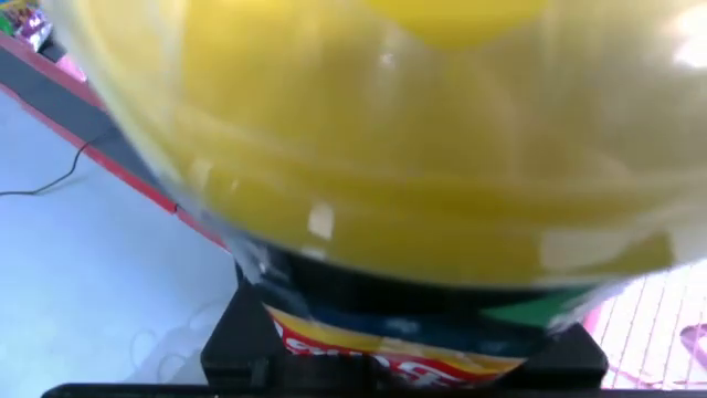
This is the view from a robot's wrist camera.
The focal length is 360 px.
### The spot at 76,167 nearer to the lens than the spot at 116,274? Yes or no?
No

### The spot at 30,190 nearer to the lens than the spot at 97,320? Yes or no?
No

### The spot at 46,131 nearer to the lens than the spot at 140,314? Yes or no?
No

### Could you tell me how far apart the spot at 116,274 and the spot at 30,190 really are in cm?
Around 49.0 centimeters

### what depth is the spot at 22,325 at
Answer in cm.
Around 104.7 centimeters

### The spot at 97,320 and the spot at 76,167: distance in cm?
Around 58.1 centimeters

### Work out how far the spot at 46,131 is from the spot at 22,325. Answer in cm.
Around 72.2 centimeters

